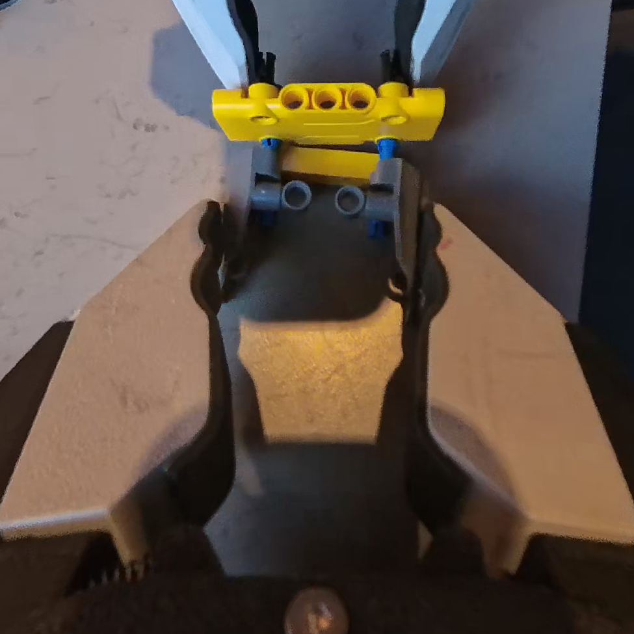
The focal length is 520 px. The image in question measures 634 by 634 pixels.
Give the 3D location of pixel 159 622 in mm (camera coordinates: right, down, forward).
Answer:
(-15, 28, 54)

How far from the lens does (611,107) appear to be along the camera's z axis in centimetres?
26.5

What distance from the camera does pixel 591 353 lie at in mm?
86

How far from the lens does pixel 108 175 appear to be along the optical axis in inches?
6.06

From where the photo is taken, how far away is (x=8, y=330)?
149mm

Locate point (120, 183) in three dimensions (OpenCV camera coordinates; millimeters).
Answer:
(-59, -42, 154)

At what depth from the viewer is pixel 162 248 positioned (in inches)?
4.34

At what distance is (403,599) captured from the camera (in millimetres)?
55

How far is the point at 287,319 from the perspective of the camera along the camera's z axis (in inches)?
5.86

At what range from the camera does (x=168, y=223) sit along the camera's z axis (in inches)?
6.00

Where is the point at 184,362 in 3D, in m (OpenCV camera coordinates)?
(-0.021, 0.006, 0.085)

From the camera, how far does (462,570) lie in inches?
2.38
